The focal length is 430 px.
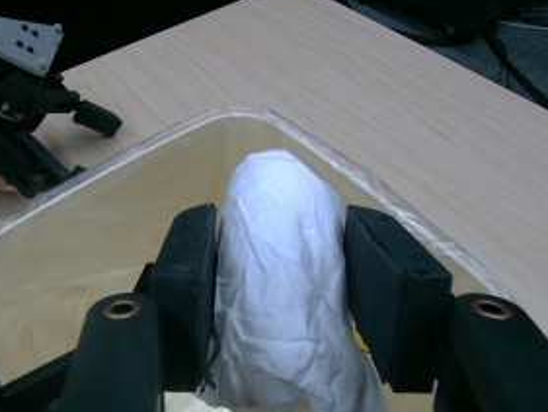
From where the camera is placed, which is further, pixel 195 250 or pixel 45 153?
pixel 45 153

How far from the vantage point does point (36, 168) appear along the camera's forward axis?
0.301 metres

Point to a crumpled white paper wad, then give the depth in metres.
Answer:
[279,270], 0.089 metres

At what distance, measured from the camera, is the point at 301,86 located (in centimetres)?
45.8

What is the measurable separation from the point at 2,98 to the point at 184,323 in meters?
0.294

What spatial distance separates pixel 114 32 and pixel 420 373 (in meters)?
0.651

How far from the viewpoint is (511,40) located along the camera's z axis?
1.774 m

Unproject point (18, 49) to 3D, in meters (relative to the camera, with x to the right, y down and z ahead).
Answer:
(-0.168, -0.103, 0.266)

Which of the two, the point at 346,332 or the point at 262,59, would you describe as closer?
the point at 346,332

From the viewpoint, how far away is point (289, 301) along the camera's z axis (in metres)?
0.086

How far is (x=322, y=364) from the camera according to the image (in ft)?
0.275

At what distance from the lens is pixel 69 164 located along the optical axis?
0.379 meters

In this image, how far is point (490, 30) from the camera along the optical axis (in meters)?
1.810

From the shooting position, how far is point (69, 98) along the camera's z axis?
0.359m

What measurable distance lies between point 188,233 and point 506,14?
2186mm

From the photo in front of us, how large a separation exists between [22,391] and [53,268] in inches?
5.52

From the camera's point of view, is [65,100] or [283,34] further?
[283,34]

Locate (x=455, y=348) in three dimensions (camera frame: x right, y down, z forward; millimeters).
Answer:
(29, 23, 70)
